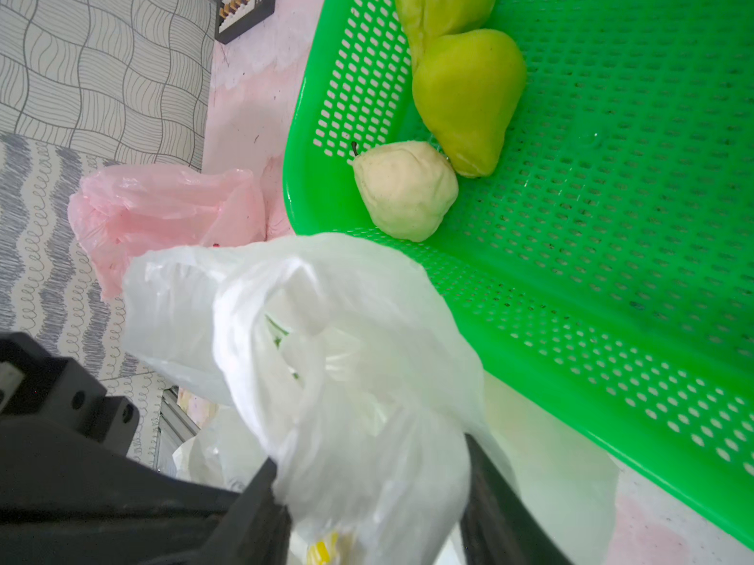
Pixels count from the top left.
1. To drop the pink bag at (x=152, y=207) out of the shot soonest, which way should the camera pan, right or left?
right
2. If the green basket at (x=631, y=267) gets towed away from the middle of the image, which side goes last, right or left?
left
